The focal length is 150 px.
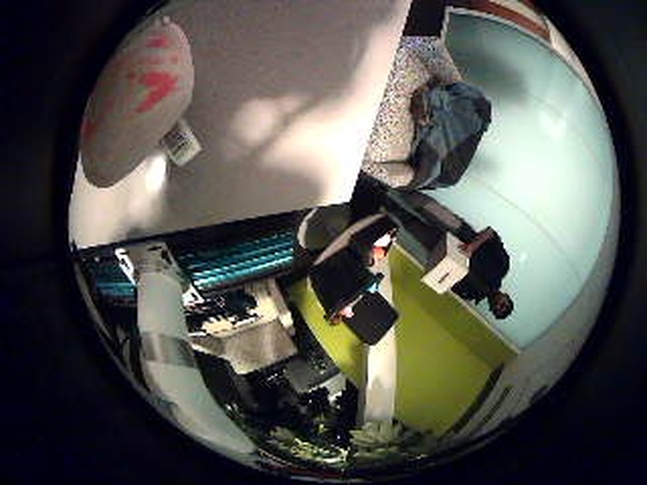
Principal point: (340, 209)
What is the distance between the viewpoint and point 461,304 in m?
1.292

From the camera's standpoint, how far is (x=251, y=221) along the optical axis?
231 mm

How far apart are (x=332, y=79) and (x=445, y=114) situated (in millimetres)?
1034

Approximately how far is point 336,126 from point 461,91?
1.117 meters

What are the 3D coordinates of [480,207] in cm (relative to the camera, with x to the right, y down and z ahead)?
(134.5, 2.4, 116.4)

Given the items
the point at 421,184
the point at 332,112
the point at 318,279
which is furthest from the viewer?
the point at 421,184

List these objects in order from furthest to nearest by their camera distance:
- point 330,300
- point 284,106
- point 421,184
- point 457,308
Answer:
1. point 457,308
2. point 421,184
3. point 330,300
4. point 284,106

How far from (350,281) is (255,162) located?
0.796m

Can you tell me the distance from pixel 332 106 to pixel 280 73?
7.5 cm

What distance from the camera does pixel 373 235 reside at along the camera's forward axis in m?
0.958

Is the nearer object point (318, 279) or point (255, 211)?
point (255, 211)

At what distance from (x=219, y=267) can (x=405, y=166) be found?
0.963 metres

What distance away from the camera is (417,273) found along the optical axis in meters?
1.702

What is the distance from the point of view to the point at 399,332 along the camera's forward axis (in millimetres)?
1437

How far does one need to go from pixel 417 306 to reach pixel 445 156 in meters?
1.756

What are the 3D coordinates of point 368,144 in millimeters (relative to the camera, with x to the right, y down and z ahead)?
(136, -322, 772)

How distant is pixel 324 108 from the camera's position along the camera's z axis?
16.3 centimetres

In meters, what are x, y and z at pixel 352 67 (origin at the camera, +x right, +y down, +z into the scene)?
(0.012, -0.173, 0.149)

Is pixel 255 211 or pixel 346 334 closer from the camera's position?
pixel 255 211

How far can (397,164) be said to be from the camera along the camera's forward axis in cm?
87.1

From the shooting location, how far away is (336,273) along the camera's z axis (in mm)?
829

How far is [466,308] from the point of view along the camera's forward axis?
124.3cm
